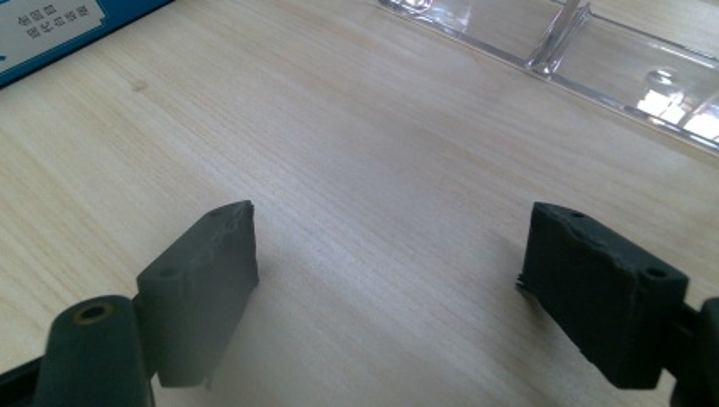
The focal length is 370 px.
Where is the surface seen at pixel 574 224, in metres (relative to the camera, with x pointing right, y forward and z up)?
(0.044, 0.075, -0.004)

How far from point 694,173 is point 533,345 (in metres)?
0.085

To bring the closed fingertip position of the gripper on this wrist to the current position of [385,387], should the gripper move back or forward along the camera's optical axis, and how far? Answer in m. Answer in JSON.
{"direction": "back", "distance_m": 0.023}

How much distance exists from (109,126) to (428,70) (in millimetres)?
119

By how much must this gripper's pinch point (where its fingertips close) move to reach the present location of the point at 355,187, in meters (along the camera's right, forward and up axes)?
(-0.010, 0.005, 0.011)

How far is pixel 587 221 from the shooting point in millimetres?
77

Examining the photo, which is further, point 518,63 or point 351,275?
point 518,63

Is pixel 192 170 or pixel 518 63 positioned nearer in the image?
pixel 192 170

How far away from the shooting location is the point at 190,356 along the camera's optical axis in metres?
0.063

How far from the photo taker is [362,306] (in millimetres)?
99

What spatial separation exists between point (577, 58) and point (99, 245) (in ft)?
0.604

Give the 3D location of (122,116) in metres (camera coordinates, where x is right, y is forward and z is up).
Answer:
(-0.085, 0.132, 0.031)

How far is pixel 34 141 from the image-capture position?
0.126 m

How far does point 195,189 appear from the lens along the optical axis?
0.117 m

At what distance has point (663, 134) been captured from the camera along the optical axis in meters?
0.130

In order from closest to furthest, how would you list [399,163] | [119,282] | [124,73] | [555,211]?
[555,211] → [119,282] → [399,163] → [124,73]

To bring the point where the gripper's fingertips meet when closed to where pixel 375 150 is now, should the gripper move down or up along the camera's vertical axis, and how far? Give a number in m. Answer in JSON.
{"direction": "up", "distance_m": 0.024}

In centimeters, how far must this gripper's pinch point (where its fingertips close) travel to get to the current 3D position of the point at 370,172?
1.9

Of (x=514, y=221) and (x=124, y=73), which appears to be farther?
(x=124, y=73)

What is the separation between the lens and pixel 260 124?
0.130 m

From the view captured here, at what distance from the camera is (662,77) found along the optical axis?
0.144 m

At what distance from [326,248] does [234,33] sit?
10.6 centimetres

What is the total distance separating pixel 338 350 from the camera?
94 mm

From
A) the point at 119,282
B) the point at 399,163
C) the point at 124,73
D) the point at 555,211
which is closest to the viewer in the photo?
the point at 555,211

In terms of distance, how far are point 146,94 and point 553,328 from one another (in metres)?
0.156

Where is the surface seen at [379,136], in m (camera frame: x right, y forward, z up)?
(0.007, 0.128, 0.023)

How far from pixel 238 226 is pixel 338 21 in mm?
117
